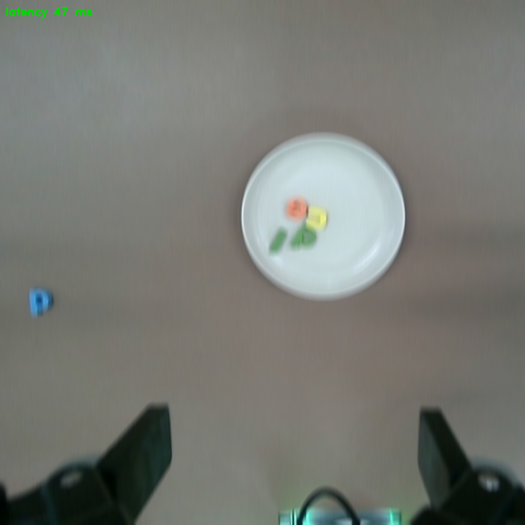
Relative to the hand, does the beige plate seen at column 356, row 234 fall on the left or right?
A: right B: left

A

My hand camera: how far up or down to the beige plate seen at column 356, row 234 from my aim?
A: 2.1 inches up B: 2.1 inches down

A

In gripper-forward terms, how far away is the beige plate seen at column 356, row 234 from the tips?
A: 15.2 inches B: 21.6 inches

A

